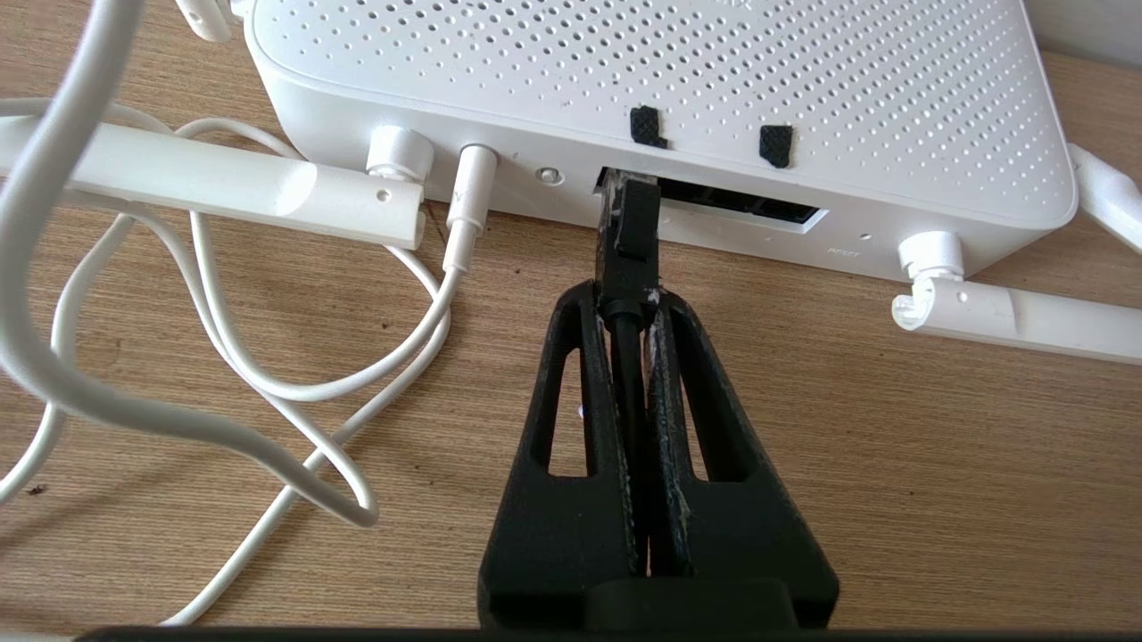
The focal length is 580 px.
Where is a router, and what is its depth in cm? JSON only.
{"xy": [660, 99], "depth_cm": 11.6}
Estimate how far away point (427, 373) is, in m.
0.128
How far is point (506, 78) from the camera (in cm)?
11.2
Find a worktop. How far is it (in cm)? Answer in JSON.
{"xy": [892, 465], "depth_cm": 13.9}
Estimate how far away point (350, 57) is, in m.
0.108
